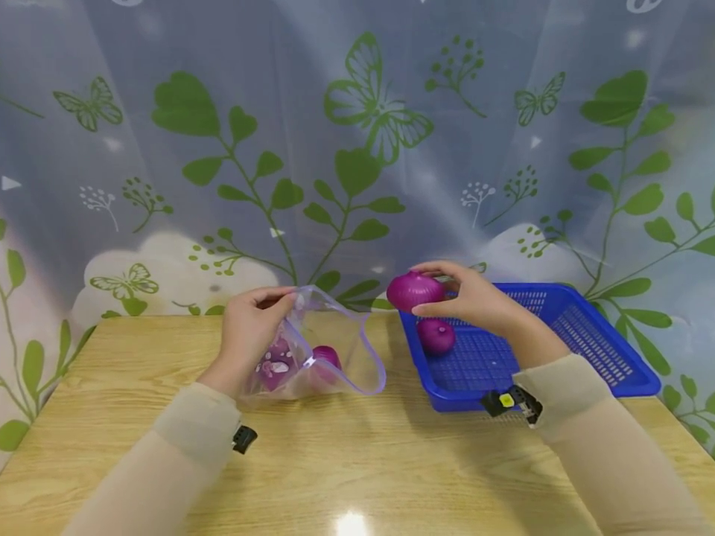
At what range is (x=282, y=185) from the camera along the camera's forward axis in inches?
21.56

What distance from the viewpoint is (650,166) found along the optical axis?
575mm

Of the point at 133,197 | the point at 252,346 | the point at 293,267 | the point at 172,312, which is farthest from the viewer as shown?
the point at 172,312

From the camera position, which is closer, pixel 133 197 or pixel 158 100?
pixel 158 100

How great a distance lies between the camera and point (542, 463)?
21.16 inches

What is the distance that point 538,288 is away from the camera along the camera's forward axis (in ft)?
2.48

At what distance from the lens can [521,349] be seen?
436mm

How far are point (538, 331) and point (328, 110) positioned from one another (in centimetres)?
37.6

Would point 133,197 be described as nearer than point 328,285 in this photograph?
Yes

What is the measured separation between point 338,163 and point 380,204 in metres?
0.10

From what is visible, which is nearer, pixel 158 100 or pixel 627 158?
pixel 158 100

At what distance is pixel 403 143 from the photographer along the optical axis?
1.701 feet

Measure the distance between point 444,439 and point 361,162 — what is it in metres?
0.46

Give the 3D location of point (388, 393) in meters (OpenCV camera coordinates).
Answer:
(0.051, 0.230, 0.619)

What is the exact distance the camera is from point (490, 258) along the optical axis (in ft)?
2.32

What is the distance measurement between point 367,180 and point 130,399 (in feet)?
1.72

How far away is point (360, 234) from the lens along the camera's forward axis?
0.62m

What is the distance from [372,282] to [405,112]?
342 mm

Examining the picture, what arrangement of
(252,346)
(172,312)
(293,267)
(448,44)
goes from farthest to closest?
(172,312) > (293,267) > (448,44) > (252,346)

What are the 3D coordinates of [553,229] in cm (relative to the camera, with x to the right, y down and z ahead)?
(35.9, -7.8, 70.5)

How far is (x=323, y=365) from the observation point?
46.6 cm

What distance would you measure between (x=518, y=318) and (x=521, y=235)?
0.32 meters

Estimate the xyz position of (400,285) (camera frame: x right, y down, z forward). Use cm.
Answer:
(5.7, 2.6, 51.0)
